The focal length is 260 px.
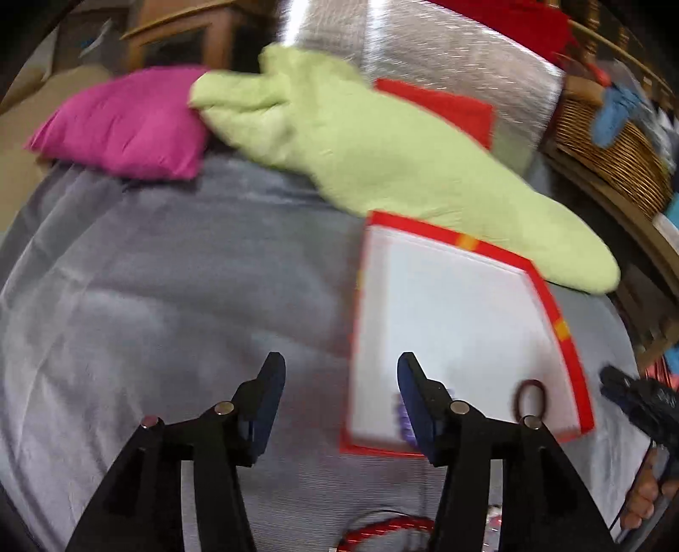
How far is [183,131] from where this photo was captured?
0.912 ft

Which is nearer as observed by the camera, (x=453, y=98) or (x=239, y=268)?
(x=239, y=268)

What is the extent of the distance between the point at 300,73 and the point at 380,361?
38.0cm

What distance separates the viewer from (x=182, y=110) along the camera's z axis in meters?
0.270

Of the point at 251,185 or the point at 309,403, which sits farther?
the point at 251,185

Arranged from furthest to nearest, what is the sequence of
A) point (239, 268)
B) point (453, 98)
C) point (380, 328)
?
point (453, 98) > point (239, 268) > point (380, 328)

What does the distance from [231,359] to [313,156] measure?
0.247m

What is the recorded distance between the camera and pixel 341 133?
27.6 centimetres

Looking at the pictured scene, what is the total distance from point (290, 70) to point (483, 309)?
1.329 ft

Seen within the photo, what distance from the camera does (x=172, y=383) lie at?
153 millimetres

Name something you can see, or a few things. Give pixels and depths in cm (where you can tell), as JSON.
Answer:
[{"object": "wicker basket", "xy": [611, 144]}, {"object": "purple bead bracelet", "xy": [401, 418]}, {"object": "green pillow", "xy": [382, 156], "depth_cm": 29.3}, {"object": "red bead bracelet", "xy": [381, 529]}, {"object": "pink cushion", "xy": [127, 127]}, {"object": "dark maroon ring bracelet", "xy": [530, 397]}]

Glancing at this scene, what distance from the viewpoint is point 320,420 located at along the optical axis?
162 mm

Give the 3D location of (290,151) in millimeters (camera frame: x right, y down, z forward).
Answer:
(-65, -186, 306)

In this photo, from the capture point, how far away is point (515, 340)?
23.2 centimetres

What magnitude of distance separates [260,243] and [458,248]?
0.830 feet

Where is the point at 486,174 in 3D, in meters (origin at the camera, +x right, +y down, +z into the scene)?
(0.213, -0.169, 0.305)

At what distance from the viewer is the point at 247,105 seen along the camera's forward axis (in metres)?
0.275

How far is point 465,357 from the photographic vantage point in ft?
0.688
